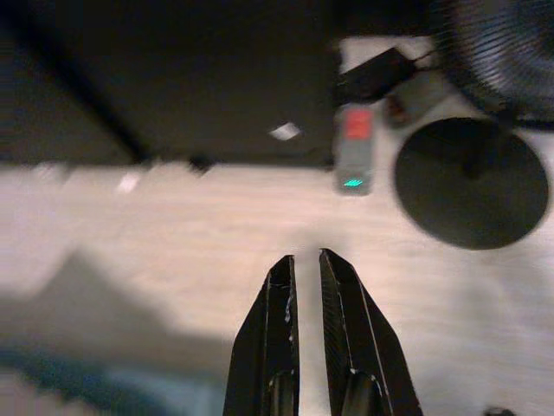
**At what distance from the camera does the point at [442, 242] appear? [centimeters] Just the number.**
72.5

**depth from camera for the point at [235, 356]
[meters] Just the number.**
0.076

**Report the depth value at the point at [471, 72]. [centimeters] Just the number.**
46.0

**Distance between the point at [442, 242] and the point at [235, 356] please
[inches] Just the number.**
29.0

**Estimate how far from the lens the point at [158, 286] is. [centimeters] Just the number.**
79.1

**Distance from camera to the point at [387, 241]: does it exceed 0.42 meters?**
Yes

